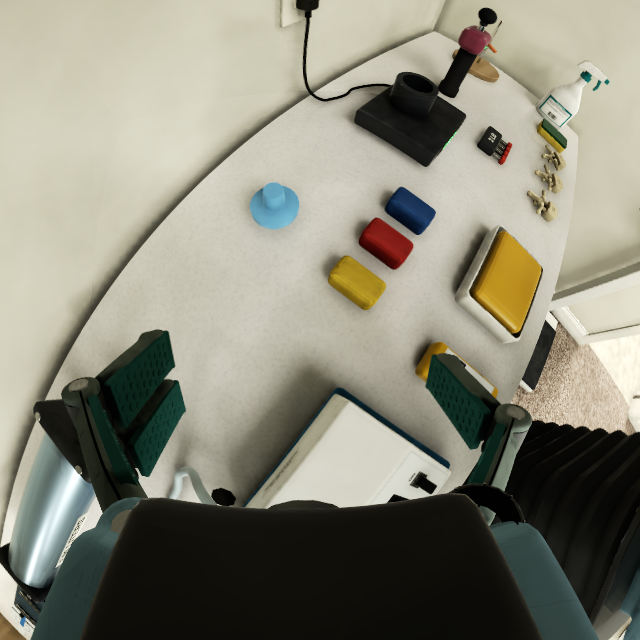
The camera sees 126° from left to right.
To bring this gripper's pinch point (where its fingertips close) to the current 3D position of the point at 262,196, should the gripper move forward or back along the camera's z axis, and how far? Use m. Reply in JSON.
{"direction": "forward", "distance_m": 0.238}

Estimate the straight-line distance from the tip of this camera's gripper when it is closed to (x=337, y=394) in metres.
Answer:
0.22

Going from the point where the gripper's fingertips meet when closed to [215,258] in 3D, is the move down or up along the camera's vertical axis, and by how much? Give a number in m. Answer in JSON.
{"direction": "up", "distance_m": 0.112}

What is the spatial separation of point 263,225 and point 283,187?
2.53 inches

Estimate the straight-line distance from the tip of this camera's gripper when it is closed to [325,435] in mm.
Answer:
152

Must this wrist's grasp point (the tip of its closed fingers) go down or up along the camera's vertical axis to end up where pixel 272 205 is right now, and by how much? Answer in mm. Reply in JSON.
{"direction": "up", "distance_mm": 172}

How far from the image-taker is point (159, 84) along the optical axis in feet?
0.73

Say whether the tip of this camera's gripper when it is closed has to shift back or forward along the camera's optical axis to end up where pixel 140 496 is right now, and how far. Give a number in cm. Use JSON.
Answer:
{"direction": "back", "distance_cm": 8.5}

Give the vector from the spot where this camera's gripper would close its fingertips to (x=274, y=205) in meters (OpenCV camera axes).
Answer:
(-0.051, -0.172, 0.221)

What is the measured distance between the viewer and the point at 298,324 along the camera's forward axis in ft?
1.26

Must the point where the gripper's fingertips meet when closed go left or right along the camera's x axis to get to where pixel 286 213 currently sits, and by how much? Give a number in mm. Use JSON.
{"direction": "left", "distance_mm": 37}

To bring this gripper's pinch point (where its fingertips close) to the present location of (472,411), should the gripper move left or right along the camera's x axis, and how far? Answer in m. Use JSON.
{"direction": "right", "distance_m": 0.064}

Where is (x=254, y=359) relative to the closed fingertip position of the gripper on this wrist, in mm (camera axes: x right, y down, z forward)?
(-77, 27, 240)

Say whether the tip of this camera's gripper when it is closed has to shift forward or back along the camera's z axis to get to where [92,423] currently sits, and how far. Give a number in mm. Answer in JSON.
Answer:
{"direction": "back", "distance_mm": 74}

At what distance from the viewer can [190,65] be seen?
23.5 cm

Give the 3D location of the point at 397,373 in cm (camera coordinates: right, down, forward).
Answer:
(10.6, 7.3, 38.3)

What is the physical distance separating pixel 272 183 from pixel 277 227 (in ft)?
0.20

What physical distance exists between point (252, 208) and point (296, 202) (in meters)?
0.06

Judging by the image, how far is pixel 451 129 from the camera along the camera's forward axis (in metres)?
0.42

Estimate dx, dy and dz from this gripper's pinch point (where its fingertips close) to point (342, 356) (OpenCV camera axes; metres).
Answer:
(0.037, 0.023, 0.251)
